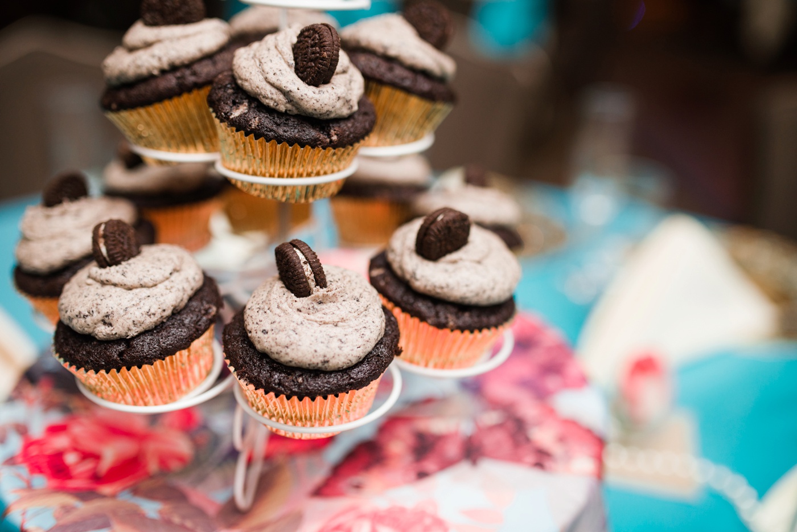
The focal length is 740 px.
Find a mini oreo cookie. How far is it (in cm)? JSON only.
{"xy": [316, 53], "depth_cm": 29.9}
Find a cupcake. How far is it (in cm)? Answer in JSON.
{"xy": [311, 344], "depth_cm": 29.3}
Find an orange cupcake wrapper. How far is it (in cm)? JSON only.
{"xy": [152, 376], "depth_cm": 32.2}
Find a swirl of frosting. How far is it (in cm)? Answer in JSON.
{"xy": [317, 322], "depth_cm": 29.7}
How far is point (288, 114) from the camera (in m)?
0.318
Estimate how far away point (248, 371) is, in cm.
30.4
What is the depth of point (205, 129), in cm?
37.1
